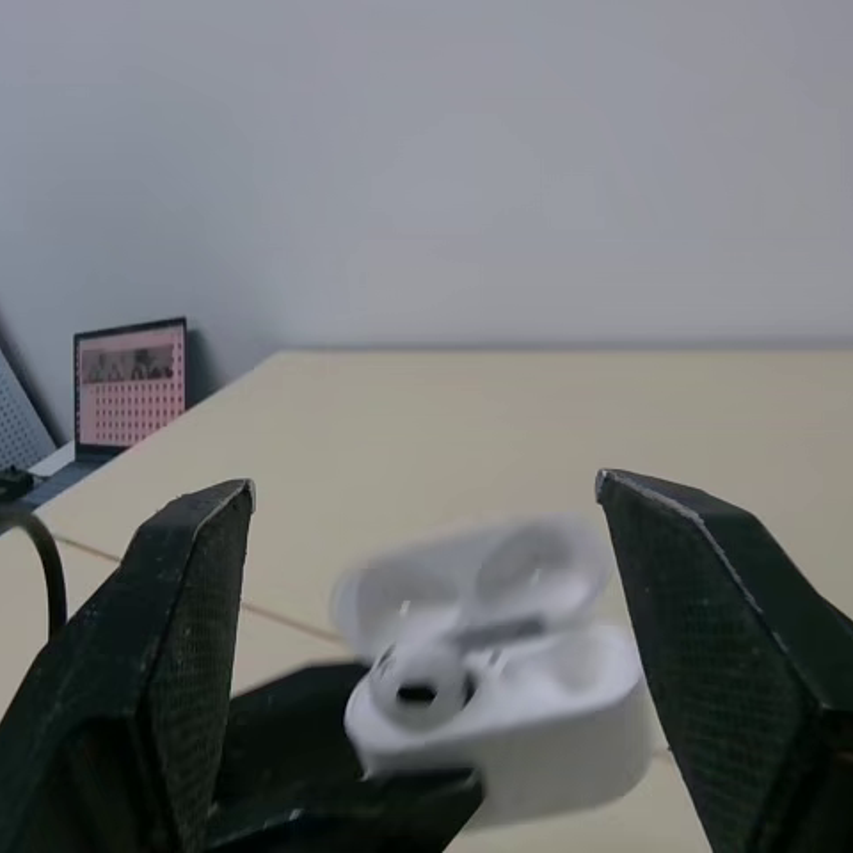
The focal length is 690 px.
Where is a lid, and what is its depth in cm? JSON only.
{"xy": [493, 585], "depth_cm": 12.4}
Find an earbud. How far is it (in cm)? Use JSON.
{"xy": [422, 685], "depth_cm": 11.9}
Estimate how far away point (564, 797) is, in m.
0.12
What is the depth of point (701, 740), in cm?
7.4
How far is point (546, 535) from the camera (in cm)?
12.5
